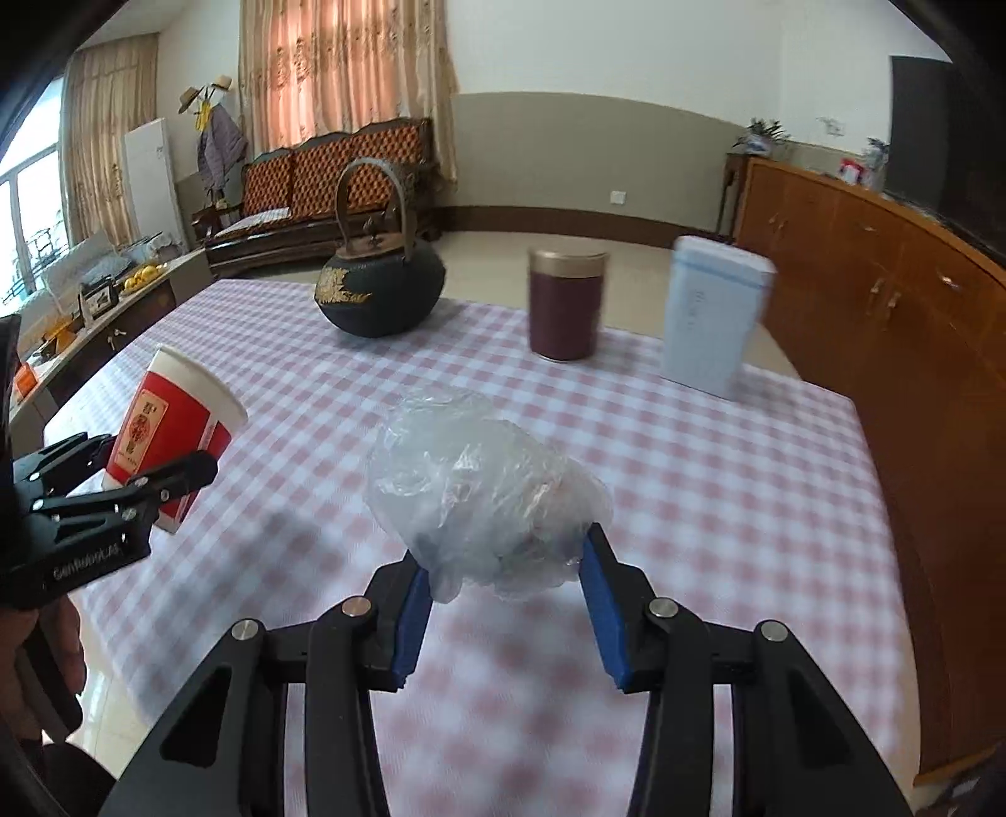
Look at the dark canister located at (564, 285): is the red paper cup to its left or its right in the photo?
left
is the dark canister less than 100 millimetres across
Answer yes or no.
yes
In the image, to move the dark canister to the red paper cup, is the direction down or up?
down
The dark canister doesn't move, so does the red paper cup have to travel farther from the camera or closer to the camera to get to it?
farther
